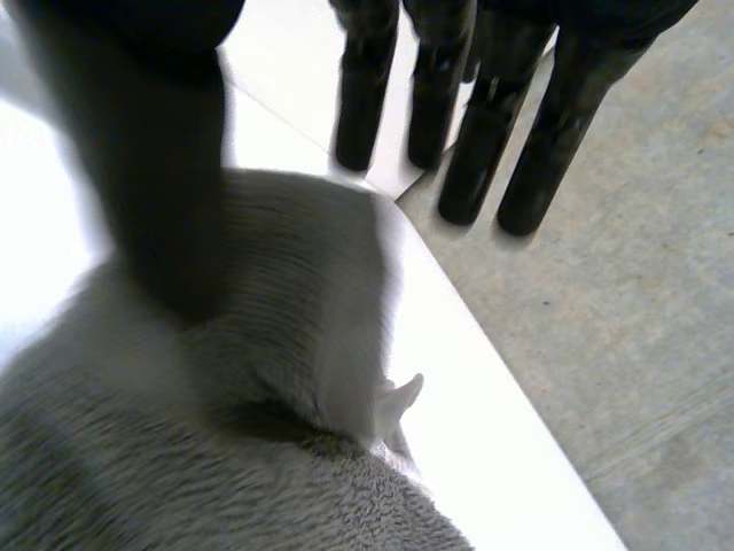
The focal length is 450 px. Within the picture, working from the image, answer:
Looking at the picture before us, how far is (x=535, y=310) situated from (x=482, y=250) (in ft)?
0.456

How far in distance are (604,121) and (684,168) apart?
0.466 feet

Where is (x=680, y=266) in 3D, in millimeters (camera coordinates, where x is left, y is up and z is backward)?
(-394, 6, -556)

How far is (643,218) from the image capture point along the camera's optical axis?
0.602 meters

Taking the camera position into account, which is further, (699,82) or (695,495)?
(699,82)

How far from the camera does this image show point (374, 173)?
83.6 centimetres

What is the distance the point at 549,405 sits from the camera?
0.601m

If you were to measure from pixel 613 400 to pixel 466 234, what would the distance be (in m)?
0.342

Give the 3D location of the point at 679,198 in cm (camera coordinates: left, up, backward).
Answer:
(-41.1, 9.6, -58.1)

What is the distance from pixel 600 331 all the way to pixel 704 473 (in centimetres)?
18.5

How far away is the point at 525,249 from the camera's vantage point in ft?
2.295

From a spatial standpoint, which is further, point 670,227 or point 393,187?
point 393,187

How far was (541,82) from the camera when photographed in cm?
77.6

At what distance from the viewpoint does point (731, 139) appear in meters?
0.564

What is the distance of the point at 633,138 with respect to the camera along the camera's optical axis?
2.117 feet

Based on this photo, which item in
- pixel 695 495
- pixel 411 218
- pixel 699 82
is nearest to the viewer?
pixel 695 495

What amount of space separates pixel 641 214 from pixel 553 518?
40.9 centimetres

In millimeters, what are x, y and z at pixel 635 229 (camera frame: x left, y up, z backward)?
(-368, 58, -604)

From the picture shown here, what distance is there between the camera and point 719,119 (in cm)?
58.0

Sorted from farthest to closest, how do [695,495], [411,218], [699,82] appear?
[411,218] → [699,82] → [695,495]

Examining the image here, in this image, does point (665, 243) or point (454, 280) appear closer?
point (665, 243)

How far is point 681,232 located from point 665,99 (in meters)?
0.207

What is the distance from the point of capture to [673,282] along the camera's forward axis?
0.555 meters
